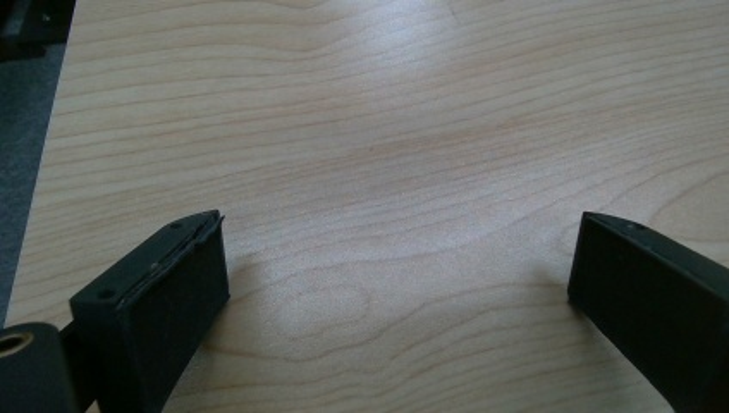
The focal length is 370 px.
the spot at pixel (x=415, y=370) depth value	9 centimetres
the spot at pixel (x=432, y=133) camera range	12 centimetres
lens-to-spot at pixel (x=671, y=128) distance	12 centimetres
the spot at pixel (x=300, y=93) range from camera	13 centimetres
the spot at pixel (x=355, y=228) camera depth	11 centimetres
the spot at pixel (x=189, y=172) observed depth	12 centimetres
